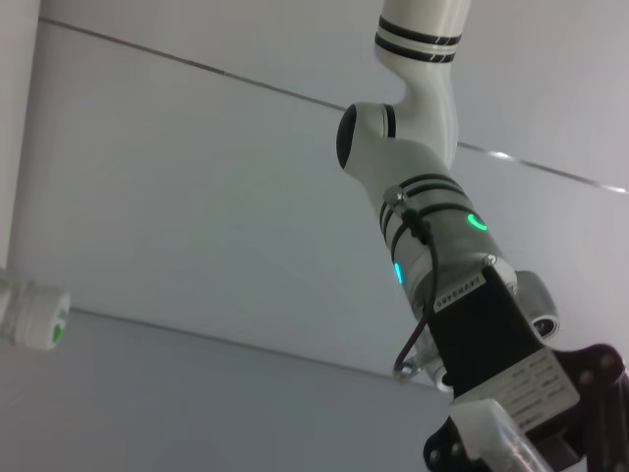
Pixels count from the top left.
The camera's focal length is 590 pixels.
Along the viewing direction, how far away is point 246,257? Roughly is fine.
81cm.
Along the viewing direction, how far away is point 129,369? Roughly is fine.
71cm.
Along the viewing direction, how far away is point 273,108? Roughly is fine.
74cm.
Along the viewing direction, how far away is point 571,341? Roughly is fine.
86cm.
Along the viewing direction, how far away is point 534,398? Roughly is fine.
25cm.
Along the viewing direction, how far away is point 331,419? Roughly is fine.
73cm.
